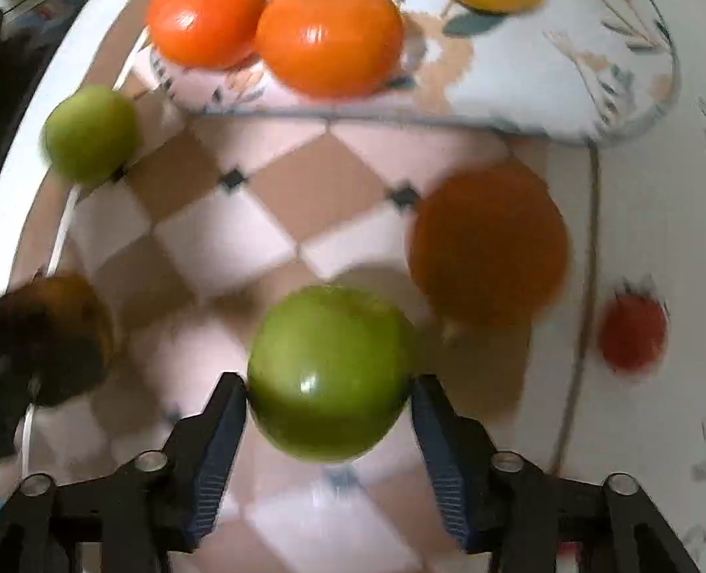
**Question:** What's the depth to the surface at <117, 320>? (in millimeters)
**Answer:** Approximately 186 millimetres

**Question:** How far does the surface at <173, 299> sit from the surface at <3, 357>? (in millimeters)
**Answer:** Approximately 94 millimetres

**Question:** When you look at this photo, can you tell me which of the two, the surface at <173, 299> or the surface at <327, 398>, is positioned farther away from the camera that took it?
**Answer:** The surface at <173, 299>

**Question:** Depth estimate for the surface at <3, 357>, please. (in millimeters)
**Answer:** Approximately 91 millimetres

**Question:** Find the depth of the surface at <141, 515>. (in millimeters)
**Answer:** Approximately 59 millimetres

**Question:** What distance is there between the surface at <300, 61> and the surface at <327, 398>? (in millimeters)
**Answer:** Approximately 117 millimetres

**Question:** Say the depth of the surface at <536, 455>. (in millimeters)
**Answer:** Approximately 139 millimetres

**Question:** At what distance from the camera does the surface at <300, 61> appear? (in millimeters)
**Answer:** Approximately 134 millimetres

